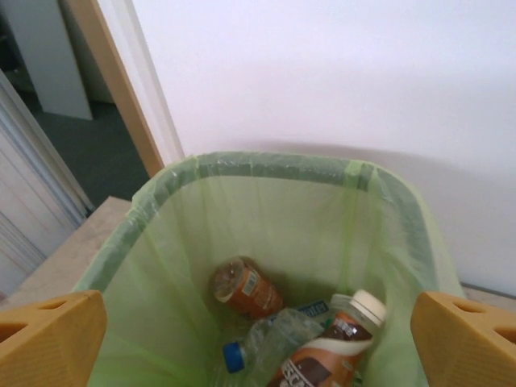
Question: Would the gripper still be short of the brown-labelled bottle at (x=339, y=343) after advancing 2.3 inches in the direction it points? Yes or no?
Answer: Yes

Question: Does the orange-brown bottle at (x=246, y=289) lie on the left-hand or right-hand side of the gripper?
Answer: left

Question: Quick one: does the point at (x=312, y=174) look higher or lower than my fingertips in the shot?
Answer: Higher

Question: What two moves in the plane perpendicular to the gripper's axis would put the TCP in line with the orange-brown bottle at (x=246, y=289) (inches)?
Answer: left: 0.6, down: 8.3

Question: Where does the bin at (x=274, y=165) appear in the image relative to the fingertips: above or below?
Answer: Above

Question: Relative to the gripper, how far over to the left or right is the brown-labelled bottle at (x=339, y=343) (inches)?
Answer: right: 2.7

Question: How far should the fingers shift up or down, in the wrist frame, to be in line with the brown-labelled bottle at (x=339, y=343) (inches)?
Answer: down: 6.5

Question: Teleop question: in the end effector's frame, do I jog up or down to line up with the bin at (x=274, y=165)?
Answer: down

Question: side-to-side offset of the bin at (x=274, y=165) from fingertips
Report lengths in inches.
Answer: right: 0.6

